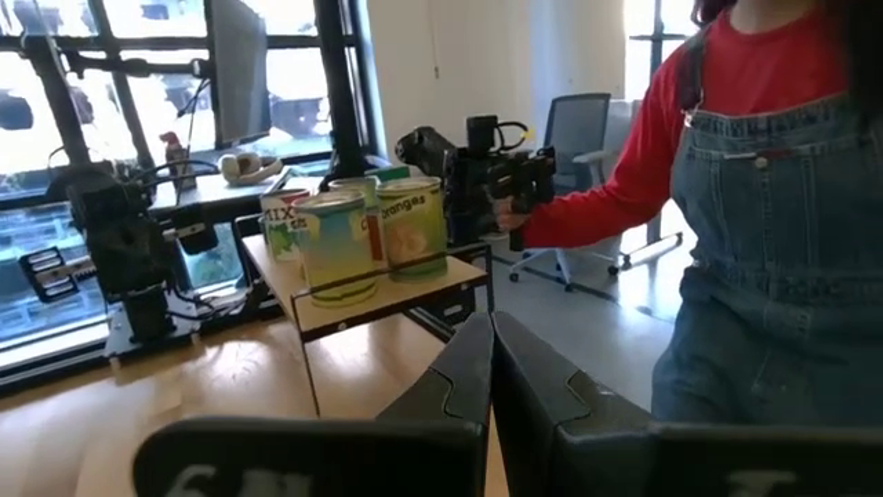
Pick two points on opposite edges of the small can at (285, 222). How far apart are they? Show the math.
Actual size ≈ 9.2 cm
Edges: (285, 189), (285, 260)
Size in the image = 260 - 189 = 71 px
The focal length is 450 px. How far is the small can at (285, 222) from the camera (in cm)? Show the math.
Depth = focal length · actual size / size in the image = 450 · 9.2 / 71 = 58.3 cm
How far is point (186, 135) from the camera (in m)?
1.299
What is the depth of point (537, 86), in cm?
317.0
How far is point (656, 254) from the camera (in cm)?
290.7
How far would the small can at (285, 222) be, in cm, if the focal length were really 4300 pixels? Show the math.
Depth = focal length · actual size / size in the image = 4300 · 9.2 / 71 = 557.2 cm
